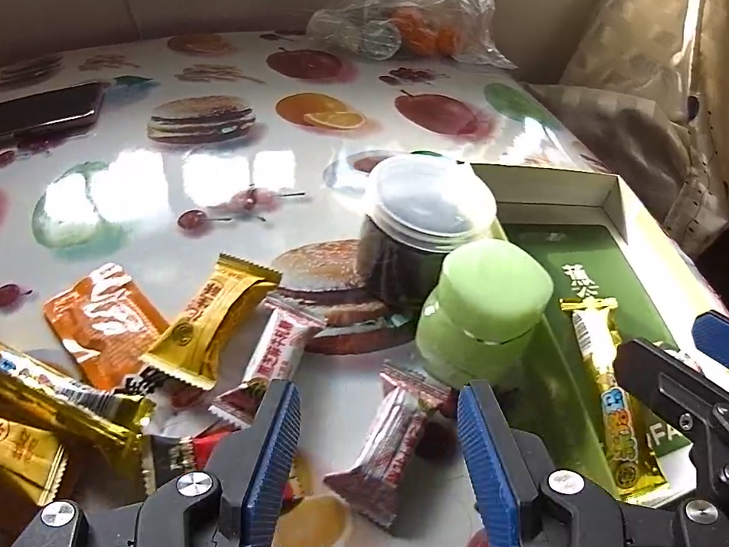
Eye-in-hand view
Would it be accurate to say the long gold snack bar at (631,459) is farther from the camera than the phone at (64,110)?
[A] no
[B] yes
[A] no
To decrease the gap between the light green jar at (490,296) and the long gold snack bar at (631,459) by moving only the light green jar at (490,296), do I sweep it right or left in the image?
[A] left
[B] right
[B] right
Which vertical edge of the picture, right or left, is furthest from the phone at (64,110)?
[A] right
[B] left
[A] right
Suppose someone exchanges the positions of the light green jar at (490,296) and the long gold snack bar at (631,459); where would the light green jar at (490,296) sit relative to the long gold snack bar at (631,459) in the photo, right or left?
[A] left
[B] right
[B] right
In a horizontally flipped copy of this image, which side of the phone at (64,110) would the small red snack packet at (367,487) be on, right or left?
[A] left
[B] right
[A] left
